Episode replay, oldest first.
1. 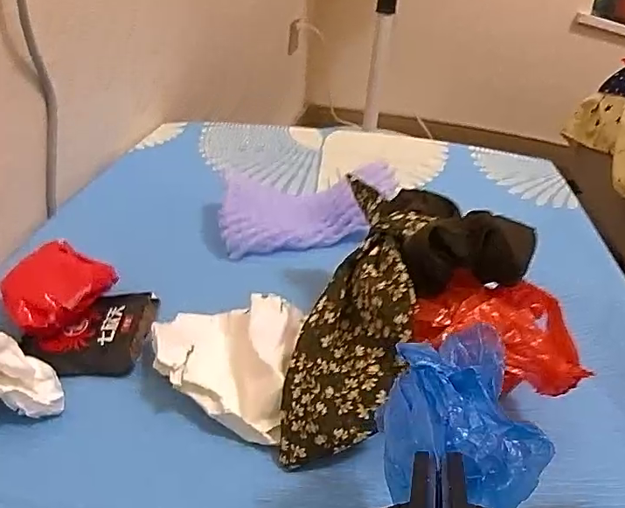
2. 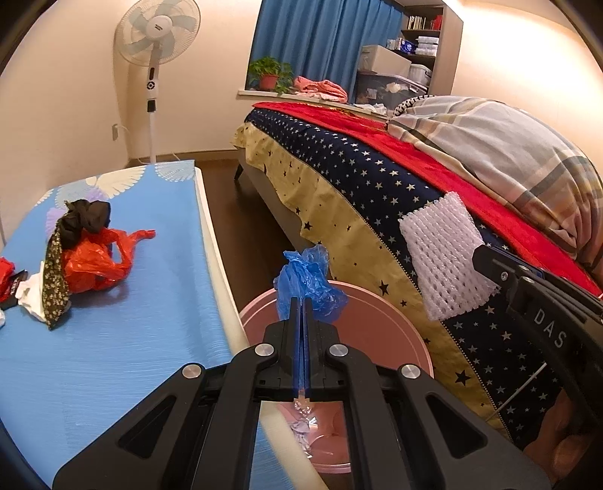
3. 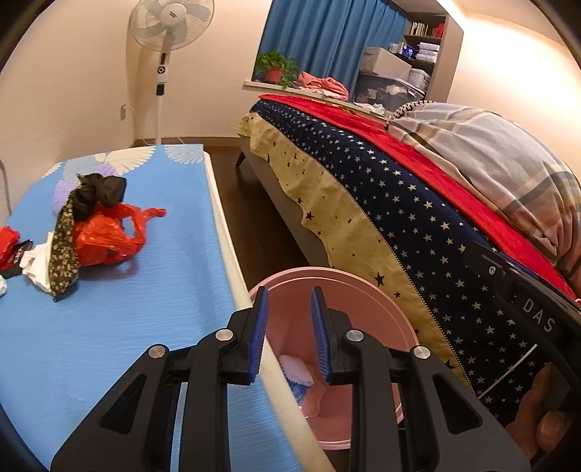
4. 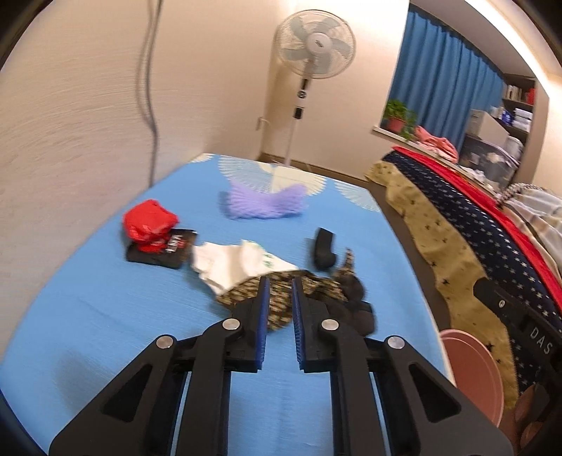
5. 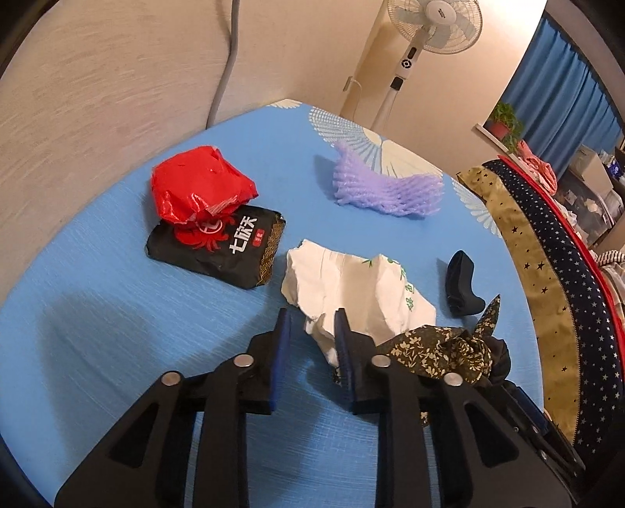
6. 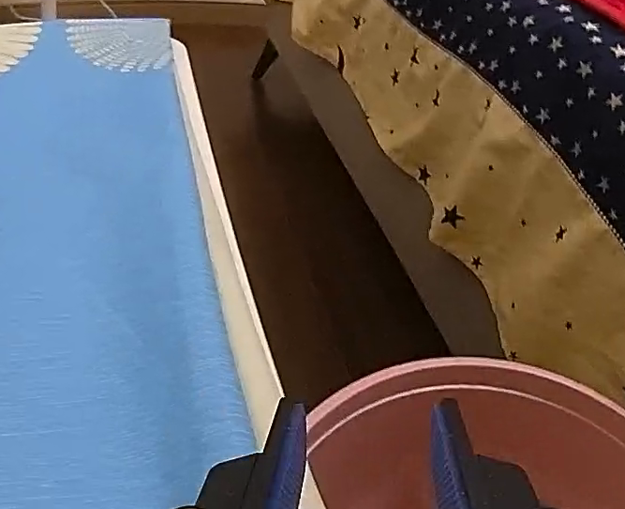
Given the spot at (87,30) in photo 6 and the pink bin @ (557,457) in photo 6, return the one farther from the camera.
spot at (87,30) in photo 6
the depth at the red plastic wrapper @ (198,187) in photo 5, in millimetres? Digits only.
135
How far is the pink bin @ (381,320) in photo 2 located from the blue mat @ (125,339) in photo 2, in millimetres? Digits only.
322
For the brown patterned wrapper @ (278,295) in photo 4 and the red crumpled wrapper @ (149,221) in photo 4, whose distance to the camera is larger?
red crumpled wrapper
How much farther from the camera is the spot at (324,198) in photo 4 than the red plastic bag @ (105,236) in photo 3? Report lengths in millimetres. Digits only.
292
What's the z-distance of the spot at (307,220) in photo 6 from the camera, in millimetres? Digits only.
943
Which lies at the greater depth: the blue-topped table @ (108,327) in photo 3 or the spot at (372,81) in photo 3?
spot at (372,81) in photo 3
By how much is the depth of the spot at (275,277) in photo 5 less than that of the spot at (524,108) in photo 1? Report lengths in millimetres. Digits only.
1356
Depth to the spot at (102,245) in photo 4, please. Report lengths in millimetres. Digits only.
208
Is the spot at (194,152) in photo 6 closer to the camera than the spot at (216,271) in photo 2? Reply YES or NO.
NO
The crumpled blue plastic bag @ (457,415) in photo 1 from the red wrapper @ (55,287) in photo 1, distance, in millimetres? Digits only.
251
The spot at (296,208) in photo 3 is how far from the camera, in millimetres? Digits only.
605
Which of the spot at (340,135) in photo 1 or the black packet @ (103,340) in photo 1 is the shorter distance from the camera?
black packet @ (103,340) in photo 1
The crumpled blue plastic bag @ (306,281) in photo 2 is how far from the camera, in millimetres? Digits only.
144
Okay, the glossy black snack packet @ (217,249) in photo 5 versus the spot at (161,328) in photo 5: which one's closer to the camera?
spot at (161,328) in photo 5
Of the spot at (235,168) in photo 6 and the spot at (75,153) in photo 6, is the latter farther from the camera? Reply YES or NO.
NO
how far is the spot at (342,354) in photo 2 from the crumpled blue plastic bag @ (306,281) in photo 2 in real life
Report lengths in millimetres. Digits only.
72
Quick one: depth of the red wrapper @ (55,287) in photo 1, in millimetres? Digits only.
294
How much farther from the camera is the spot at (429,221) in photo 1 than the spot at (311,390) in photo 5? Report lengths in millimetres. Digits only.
138
